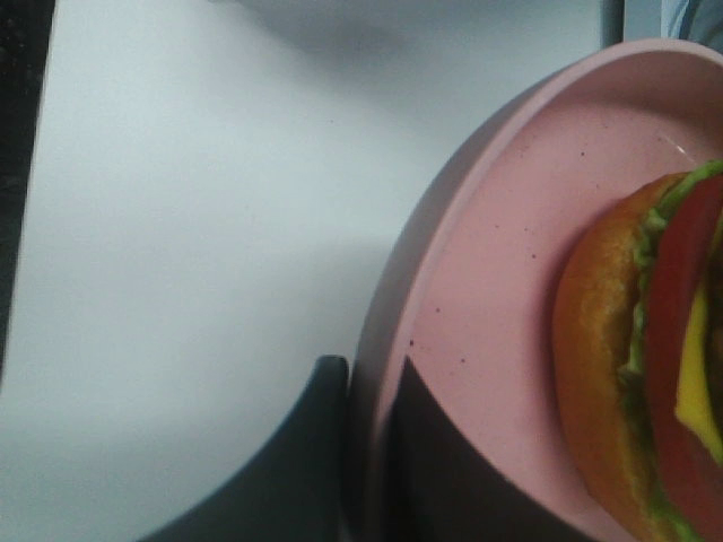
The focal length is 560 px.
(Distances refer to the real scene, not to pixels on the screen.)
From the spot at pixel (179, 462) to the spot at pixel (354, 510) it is 16.9 centimeters.
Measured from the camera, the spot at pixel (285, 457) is 7.8 centimeters away.
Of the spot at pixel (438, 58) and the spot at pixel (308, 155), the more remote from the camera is the spot at pixel (438, 58).
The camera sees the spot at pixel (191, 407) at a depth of 24.5 centimeters.
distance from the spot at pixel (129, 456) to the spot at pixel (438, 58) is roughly 26.1 centimeters
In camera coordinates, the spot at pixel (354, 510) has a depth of 9.7 centimeters.
